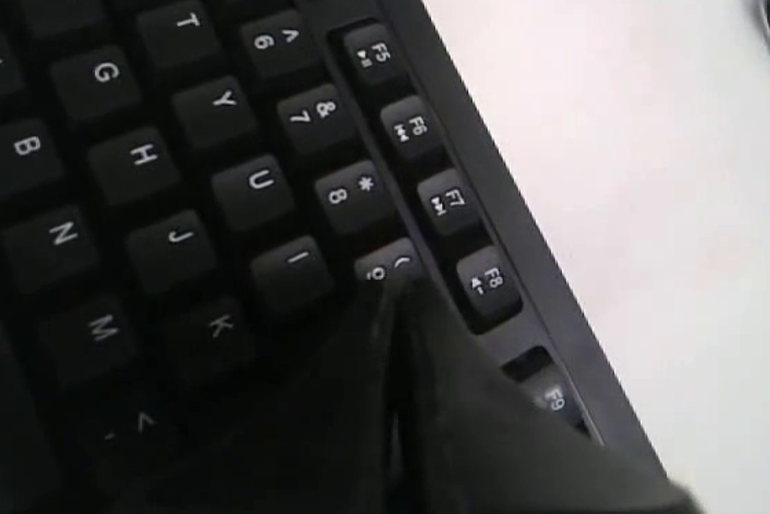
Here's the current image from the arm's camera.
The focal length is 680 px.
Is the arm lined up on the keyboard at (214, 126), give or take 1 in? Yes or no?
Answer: no
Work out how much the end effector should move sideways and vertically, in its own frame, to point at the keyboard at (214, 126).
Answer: left: 0.037 m, up: 0.033 m
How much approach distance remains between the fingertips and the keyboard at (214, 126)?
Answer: approx. 0.036 m
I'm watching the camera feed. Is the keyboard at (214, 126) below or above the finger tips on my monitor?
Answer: above
